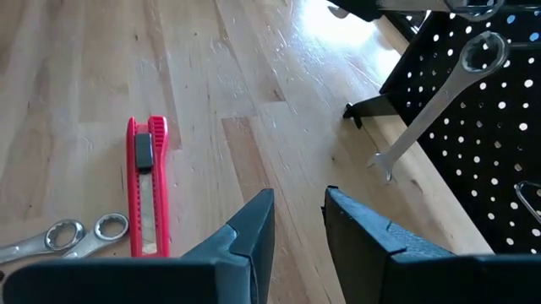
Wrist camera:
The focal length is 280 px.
Prompt: How close are the fingertips to the silver wrench at <38, 245>, distance-wise? No need to be exact. Reply in plain English.
Response: 8 in.

